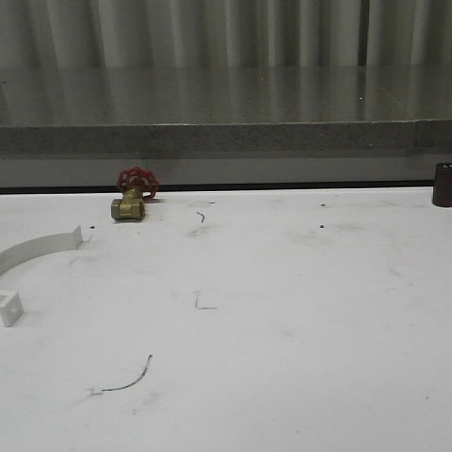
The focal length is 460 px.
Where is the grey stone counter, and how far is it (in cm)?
(56, 109), 132.6 cm
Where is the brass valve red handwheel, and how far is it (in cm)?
(138, 185), 60.0 cm
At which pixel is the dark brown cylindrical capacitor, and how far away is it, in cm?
(446, 176), 57.5 cm
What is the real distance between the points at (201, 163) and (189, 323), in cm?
31.8
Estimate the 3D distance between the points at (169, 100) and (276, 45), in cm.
35.6
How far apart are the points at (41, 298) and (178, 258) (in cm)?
12.9
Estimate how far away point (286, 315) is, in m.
0.393
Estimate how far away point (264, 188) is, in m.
0.669
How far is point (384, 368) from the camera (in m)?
0.334
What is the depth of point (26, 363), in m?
0.344
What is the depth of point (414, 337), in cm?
36.5
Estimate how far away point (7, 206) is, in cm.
62.2
